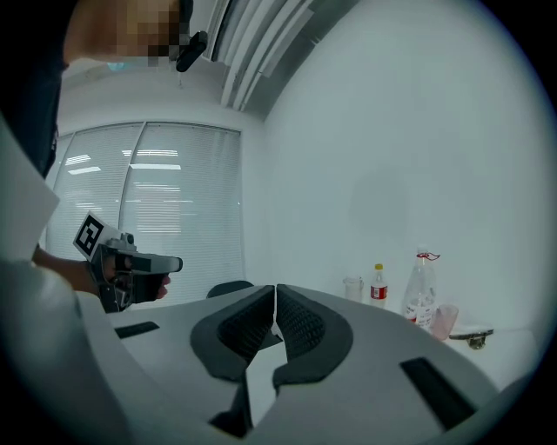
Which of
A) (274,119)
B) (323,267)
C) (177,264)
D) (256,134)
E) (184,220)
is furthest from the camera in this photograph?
(256,134)

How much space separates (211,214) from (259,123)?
1.362 meters

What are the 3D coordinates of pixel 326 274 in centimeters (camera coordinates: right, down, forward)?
(27.5, 30.6, 69.6)

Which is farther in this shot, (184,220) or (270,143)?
(270,143)

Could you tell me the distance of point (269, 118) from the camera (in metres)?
1.413

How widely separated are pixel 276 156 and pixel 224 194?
628 mm

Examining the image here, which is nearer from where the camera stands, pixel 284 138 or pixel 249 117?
pixel 284 138

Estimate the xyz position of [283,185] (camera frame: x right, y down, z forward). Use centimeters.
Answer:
(4.0, -30.2, 110.3)

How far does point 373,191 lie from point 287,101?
4.125 feet

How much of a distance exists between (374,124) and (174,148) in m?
1.630

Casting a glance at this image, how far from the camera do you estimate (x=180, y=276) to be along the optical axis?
90.8cm

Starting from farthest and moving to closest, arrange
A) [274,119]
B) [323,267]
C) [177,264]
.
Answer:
[274,119]
[323,267]
[177,264]

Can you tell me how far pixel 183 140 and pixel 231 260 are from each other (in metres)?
1.337

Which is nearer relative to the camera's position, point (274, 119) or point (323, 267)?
point (323, 267)

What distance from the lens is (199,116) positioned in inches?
46.62

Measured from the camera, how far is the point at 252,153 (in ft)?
4.598

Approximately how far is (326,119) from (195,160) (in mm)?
1211

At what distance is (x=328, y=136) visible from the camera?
670mm

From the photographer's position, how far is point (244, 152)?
1359mm

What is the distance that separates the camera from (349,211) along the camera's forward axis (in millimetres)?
579

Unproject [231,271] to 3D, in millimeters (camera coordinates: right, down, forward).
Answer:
(-429, 461, 1106)

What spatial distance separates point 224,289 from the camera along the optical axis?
97.3 centimetres

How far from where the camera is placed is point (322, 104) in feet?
2.229
